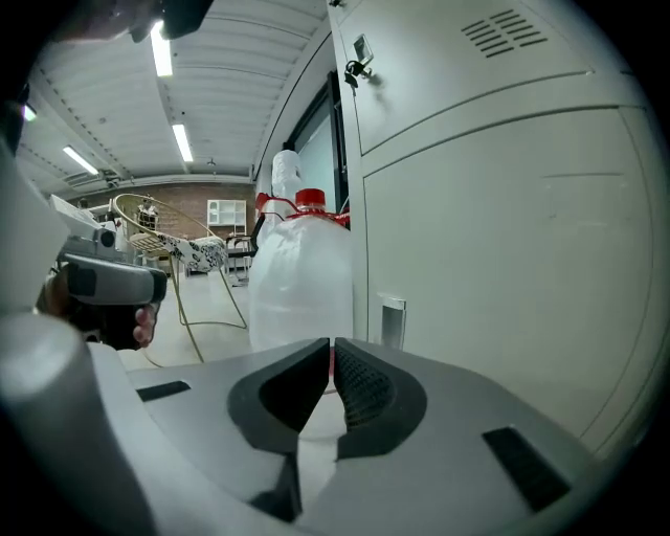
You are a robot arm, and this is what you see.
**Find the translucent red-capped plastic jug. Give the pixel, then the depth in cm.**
(300, 273), 21.9 cm

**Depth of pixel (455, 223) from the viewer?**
11.0 cm or so.

